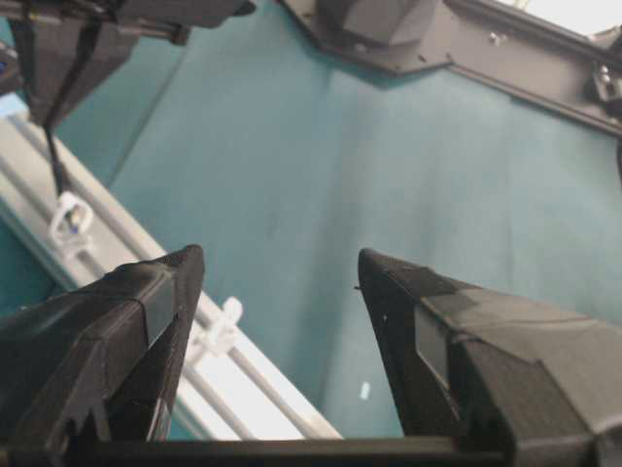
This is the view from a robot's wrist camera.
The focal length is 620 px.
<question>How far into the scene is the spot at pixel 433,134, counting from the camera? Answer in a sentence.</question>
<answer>That's 0.613 meters.</answer>
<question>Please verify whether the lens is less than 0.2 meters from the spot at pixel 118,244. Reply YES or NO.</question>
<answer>NO</answer>
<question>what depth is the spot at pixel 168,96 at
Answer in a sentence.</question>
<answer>It's about 0.541 meters away.</answer>
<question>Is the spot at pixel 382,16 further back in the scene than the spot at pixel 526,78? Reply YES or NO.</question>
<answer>NO</answer>
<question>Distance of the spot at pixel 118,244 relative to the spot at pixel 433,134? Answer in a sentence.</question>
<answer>I get 0.341 meters.</answer>
